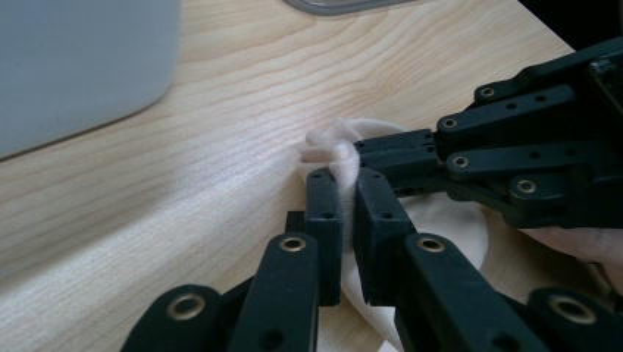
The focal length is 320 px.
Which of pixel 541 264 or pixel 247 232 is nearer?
pixel 247 232

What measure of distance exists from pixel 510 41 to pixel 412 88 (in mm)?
192

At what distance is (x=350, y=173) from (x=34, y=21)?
0.299 feet

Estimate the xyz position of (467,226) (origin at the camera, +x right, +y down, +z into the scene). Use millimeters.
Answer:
(80, 26, 163)

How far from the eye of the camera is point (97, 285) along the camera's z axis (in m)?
0.104

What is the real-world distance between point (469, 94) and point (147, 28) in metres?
0.228

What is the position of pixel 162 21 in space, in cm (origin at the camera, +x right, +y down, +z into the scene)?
(-5.1, -5.3, 10.8)

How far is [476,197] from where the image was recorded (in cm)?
11.7

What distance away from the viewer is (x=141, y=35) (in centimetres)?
10.4

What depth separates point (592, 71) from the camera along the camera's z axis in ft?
0.380

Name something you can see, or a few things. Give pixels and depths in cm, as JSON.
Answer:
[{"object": "sock", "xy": [448, 226], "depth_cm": 15.9}]

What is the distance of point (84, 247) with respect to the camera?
4.25 inches

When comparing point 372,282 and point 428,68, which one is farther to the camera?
point 428,68

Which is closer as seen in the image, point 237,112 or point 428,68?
point 237,112

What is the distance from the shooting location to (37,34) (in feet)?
0.268

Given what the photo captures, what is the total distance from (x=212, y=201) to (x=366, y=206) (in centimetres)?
7.4

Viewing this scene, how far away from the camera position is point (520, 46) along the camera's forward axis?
334 millimetres

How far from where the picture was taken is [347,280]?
0.101 meters
